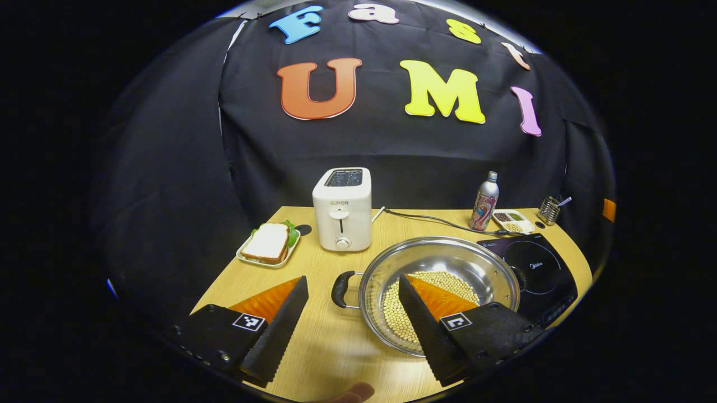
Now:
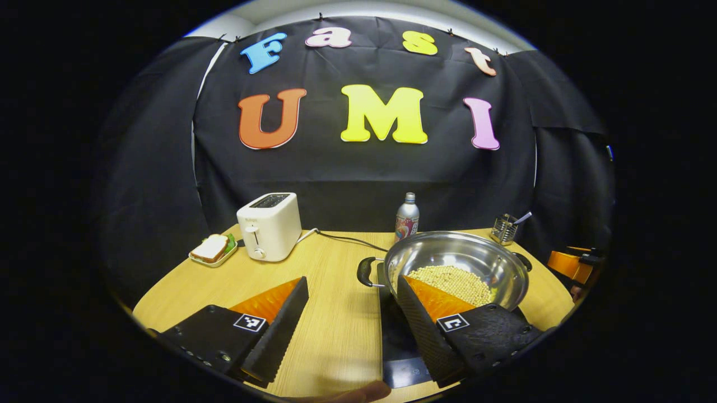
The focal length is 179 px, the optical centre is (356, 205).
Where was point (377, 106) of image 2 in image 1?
[438, 83]
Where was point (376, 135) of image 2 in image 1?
[440, 111]
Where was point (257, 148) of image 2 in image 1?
[307, 118]
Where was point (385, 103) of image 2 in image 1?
[445, 81]
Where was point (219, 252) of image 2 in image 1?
[282, 247]
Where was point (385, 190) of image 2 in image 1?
[450, 166]
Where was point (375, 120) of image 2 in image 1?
[437, 96]
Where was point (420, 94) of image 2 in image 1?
[474, 77]
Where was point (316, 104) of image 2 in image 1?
[373, 75]
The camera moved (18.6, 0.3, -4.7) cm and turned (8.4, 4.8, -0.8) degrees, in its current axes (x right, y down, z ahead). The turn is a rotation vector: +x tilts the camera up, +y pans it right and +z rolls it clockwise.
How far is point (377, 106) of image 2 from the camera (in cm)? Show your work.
In image 1: (438, 83)
Lens distortion: too large to triangulate
Depth by eye ≈ 60.3 cm
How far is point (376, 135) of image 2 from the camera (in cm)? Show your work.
In image 1: (440, 111)
Lens distortion: too large to triangulate
Depth by eye ≈ 64.4 cm
